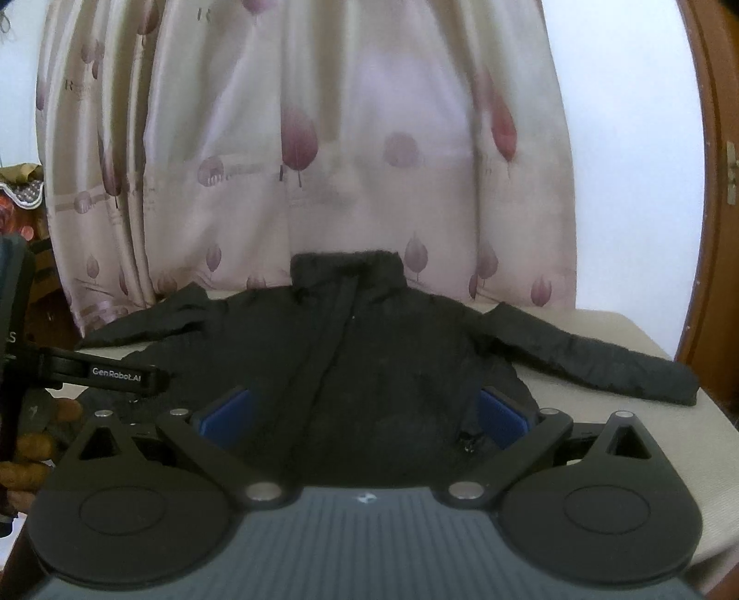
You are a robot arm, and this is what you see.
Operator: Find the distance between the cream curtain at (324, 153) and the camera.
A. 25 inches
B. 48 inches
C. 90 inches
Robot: A
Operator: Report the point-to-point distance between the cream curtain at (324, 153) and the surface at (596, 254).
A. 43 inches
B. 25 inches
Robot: B
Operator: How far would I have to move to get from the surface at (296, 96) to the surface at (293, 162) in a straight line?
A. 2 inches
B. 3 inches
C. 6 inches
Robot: C
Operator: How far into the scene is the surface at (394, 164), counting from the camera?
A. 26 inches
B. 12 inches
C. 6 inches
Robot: A
